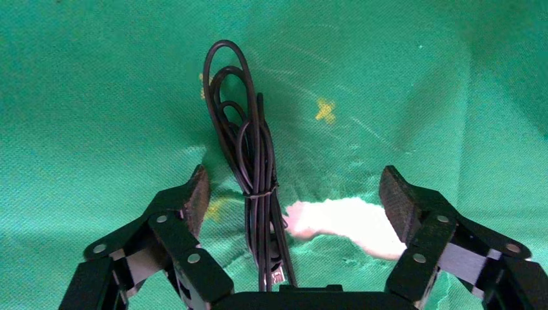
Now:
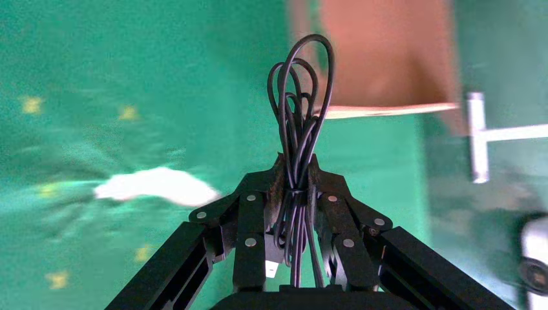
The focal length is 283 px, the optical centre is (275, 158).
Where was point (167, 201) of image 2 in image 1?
[355, 245]
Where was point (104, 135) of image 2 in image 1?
[290, 141]
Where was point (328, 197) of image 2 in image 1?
on the gripper
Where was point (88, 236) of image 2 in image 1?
[252, 281]
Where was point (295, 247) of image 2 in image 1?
moved
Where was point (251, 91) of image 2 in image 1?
[493, 94]
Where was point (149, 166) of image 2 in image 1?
[341, 194]
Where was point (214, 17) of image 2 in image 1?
out of view
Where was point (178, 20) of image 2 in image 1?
out of view
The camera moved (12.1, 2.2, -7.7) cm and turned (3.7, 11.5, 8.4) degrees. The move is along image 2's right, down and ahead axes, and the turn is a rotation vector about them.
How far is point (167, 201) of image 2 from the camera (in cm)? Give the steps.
Match in image 1: (355, 245)
Lens distortion: small
With the camera's turn undone = (355, 245) rotated by (-3.7, -11.5, -8.4) degrees = (310, 253)
Disparity in x = 310 - 167 = 143 px
Pixels from centre = 310 - 275 = 35 px
Depth = (focal length × move right - pixels from centre × move ahead) / disparity = (283 × 12.1 - 35 × (-7.7)) / 143 = (3424.3 - (-269.5)) / 143 = 3693.8 / 143 = 25.8 cm
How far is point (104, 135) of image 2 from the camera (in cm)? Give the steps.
Match in image 1: (290, 141)
Lens distortion: small
With the camera's turn undone = (290, 141) rotated by (-3.7, -11.5, -8.4) degrees = (232, 161)
Disparity in x = 232 - 104 = 128 px
Pixels from centre = 232 - 275 = -43 px
Depth = (focal length × move right - pixels from centre × move ahead) / disparity = (283 × 12.1 - (-43) × (-7.7)) / 128 = (3424.3 - 331.1) / 128 = 3093.2 / 128 = 24.2 cm
